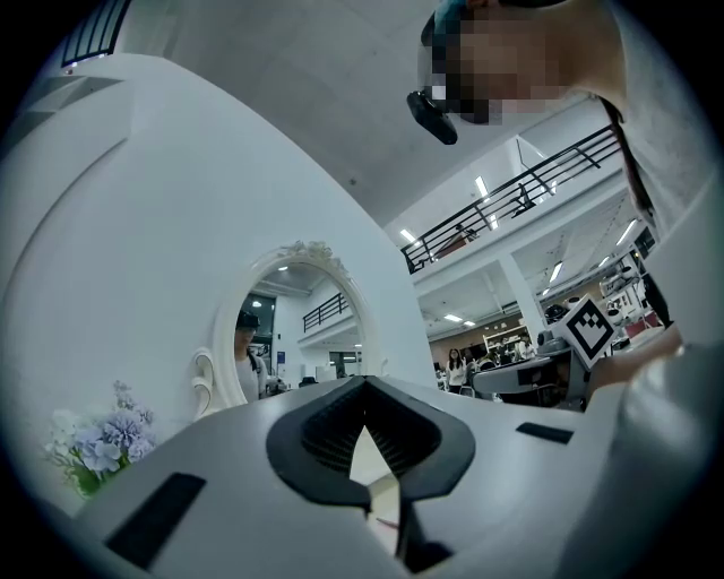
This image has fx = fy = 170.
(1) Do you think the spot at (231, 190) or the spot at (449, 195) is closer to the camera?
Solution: The spot at (231, 190)
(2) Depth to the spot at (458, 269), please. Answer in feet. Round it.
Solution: 9 ft
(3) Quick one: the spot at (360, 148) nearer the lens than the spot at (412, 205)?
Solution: Yes
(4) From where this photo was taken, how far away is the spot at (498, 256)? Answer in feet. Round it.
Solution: 8 ft
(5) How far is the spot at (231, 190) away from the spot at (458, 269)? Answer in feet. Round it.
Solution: 11 ft
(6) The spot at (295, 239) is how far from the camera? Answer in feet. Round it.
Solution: 2 ft
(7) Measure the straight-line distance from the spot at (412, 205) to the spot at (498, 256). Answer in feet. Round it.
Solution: 10 ft
